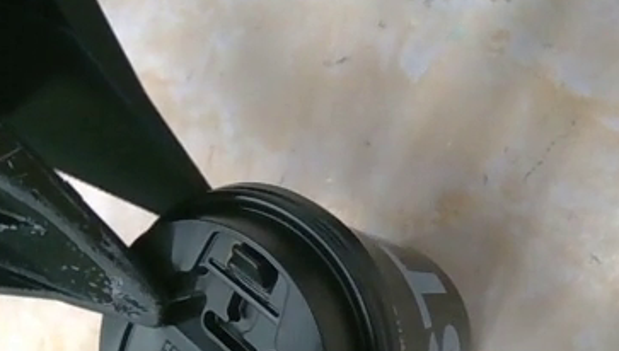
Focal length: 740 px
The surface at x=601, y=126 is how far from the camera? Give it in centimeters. Looks like 23.1 centimeters.
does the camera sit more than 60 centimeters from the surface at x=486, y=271 no
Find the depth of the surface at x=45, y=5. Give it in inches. Approximately 7.2 inches.
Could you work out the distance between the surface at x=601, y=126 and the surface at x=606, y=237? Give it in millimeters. I'd say 35 millimeters.
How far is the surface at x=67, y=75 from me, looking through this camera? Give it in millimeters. Maybe 194 millimeters.
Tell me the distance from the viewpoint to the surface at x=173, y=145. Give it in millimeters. Maybe 201 millimeters.
